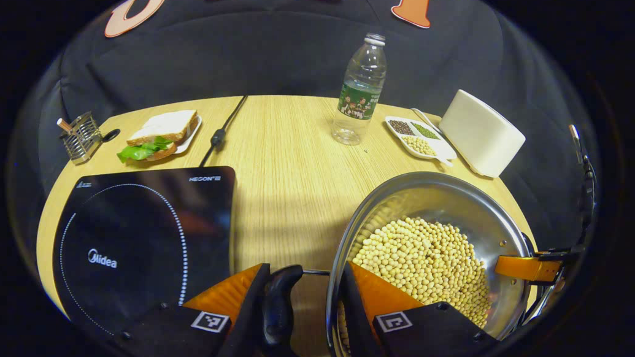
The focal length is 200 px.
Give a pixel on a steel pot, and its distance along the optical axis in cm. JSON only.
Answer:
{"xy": [430, 183], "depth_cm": 19.0}

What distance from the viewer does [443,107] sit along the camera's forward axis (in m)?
0.572

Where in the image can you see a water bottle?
(359,94)

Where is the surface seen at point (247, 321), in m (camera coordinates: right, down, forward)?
(-0.032, 0.078, 0.066)

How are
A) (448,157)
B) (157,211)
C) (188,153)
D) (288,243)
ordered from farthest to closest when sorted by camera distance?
(448,157), (188,153), (288,243), (157,211)

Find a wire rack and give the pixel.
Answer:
(80, 137)

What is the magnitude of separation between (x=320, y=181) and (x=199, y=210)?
153 mm

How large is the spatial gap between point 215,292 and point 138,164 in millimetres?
279

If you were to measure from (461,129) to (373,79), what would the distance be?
0.308m

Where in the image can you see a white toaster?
[482, 134]

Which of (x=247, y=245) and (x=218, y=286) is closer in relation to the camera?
(x=218, y=286)

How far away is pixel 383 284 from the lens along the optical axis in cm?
10.5

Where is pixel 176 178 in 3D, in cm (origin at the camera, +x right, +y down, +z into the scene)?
(-14.0, -0.2, 16.0)

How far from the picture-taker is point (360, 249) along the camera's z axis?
0.589 feet

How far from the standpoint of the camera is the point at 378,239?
0.618 feet

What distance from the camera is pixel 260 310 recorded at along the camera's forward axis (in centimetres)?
8.9

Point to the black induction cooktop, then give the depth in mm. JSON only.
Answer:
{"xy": [142, 238], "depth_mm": 107}

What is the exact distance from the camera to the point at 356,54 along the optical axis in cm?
23.5

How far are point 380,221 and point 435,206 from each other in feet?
0.273

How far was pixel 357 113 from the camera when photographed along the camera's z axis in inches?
11.11

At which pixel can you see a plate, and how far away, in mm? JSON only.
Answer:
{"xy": [191, 135], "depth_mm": 271}

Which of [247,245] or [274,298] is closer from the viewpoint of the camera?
[274,298]

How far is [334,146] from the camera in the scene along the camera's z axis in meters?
0.314
